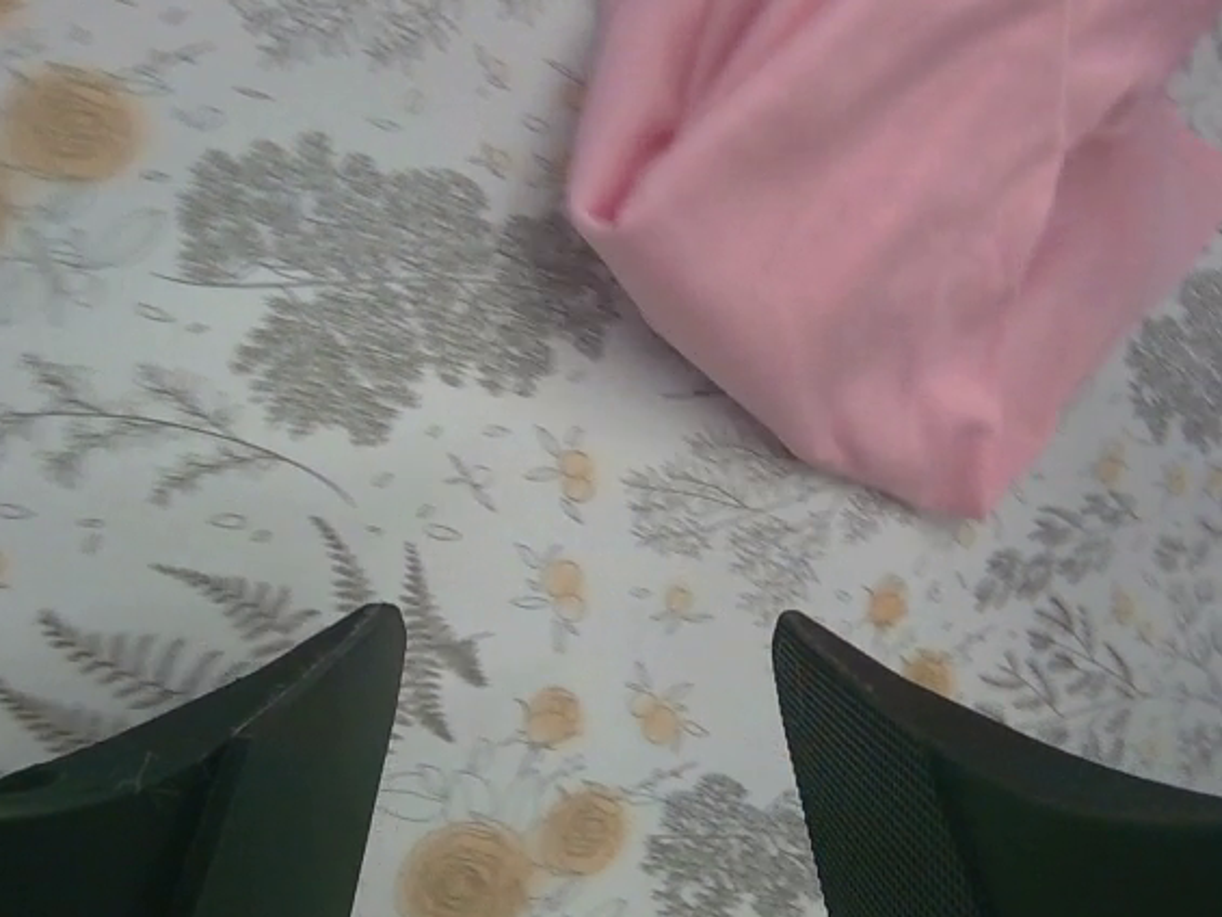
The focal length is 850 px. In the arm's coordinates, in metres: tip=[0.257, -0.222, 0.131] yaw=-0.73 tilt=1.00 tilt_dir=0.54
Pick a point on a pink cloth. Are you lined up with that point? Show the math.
Pink cloth: at (896, 215)
Where the gripper would land if it went straight down: (424, 605)
Offset right in the image ≈ 0.131 m
Offset up in the image ≈ 0.121 m
Image right, in the arm's axes = (cos(yaw), sin(yaw)) = (cos(-0.73), sin(-0.73)) = (0.745, -0.667)
Image up, in the arm's axes = (-sin(yaw), cos(yaw)) = (0.667, 0.745)
Move = offset right * image right + offset up * image up = 0.131 * (0.745, -0.667) + 0.121 * (0.667, 0.745) = (0.178, 0.003) m
New position = tip + move = (0.257, -0.222) + (0.178, 0.003) = (0.435, -0.219) m
Length of the move = sqrt(0.178^2 + 0.003^2) = 0.178 m
Lined up (within 0.02 m)? 0.178 >= 0.02, so no
